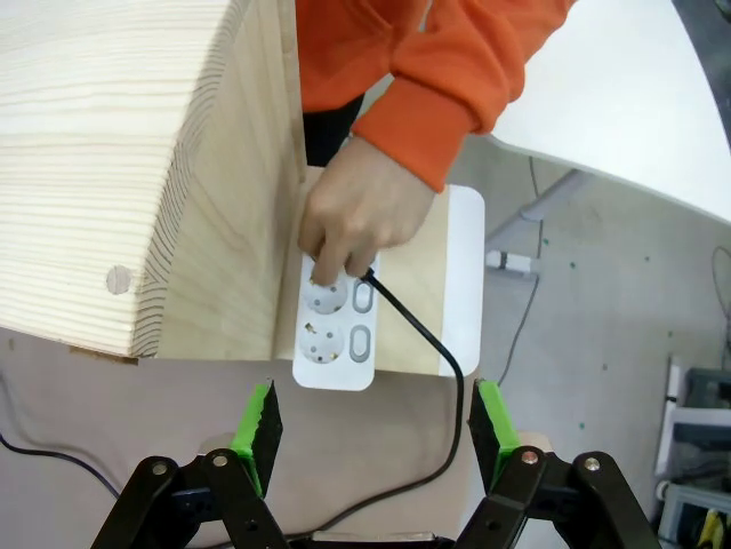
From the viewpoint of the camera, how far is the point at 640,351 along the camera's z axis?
1435 mm

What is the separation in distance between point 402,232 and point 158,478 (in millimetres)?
247

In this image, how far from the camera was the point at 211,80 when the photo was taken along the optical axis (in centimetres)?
11.8

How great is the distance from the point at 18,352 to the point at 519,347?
1.397m

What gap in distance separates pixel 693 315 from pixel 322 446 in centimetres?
189.3

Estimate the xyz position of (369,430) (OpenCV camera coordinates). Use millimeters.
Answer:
(-1, 155, 419)

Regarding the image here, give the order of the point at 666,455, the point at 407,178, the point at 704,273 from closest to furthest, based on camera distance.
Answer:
1. the point at 407,178
2. the point at 666,455
3. the point at 704,273

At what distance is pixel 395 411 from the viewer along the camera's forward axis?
426 mm

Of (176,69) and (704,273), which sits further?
(704,273)

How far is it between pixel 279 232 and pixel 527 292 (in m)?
1.259

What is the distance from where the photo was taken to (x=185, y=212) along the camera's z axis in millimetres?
121

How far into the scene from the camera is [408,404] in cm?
42.8

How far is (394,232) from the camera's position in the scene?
0.986ft

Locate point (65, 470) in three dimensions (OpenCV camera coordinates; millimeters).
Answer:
(-370, 227, 368)

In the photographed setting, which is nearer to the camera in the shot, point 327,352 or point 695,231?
point 327,352

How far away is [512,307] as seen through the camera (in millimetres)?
1406

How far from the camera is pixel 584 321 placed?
4.683ft

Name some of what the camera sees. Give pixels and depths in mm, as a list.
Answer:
- strip (332, 326): 346 mm
- orange sleeve (457, 81): 265 mm
